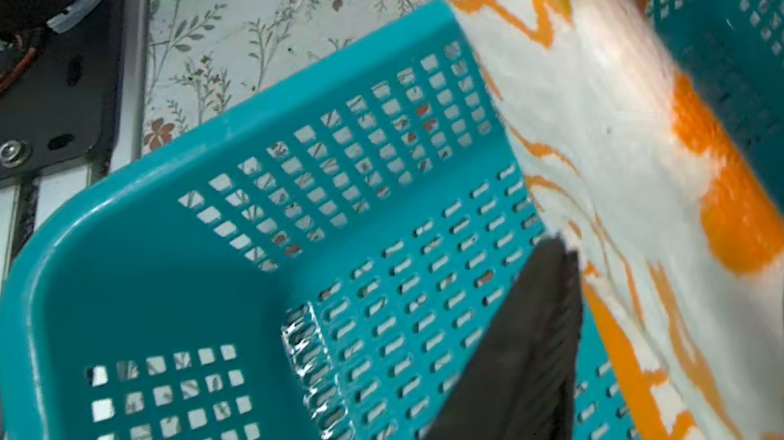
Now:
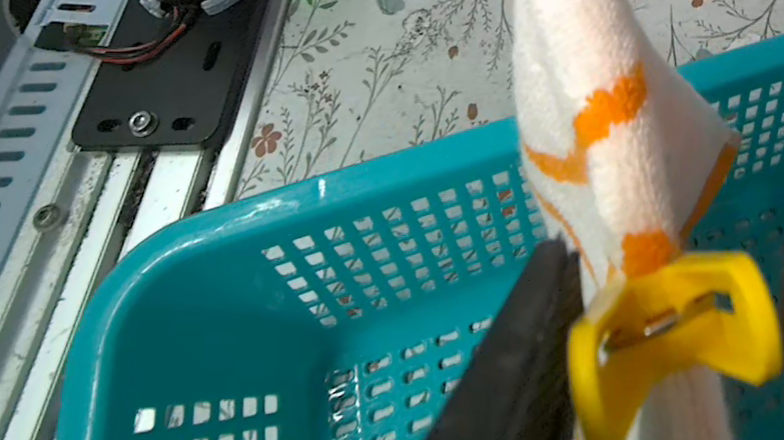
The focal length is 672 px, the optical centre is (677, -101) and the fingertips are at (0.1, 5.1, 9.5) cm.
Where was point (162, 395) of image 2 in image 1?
[110, 353]
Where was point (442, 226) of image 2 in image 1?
[359, 138]
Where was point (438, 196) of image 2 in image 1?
[347, 106]
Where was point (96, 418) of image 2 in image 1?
[43, 380]
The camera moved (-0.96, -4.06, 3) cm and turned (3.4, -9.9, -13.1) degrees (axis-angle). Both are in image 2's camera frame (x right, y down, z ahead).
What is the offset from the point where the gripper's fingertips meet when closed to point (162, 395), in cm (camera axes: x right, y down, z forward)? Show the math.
Match in image 1: (110, 353)
Lens distortion: small
Corrected for the turn = (110, 353) rotated by (-3.4, 9.9, 13.1) degrees = (190, 232)
Parallax in y = 232 - 395 = -163 px
Pixels from centre = 232 - (-101) = 333 px
Depth = (focal length * move down - pixels from centre * move ahead) / parallax = (672 * (-4.06) - 333 * 3) / (-163) = (-2728.32 - 999) / (-163) = -3727.32 / (-163) = 22.9 cm
Right of the camera: about -17.6 cm
Down from the camera: about 15.8 cm
Offset = (right, down, depth) - fingertips = (-17.6, 15.8, 22.9) - (0.1, 5.1, 9.5) = (-17.7, 10.7, 13.4) cm
Would the fingertips close on that exact spot? no
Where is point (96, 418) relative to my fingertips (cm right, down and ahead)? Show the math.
Match in image 1: (43, 380)
Lens distortion: small
Corrected for the turn = (43, 380) rotated by (-3.4, 9.9, 13.1) degrees = (134, 238)
Parallax in y = 238 - 418 = -180 px
Pixels from centre = 238 - (-101) = 339 px
Depth = (focal length * move down - pixels from centre * move ahead) / parallax = (672 * (-4.06) - 339 * 3) / (-180) = (-2728.32 - 1017) / (-180) = -3745.32 / (-180) = 20.8 cm
Right of the camera: about -18.0 cm
Down from the camera: about 15.1 cm
Offset = (right, down, depth) - fingertips = (-18.0, 15.1, 20.8) - (0.1, 5.1, 9.5) = (-18.1, 10.0, 11.3) cm
Would the fingertips close on that exact spot? no
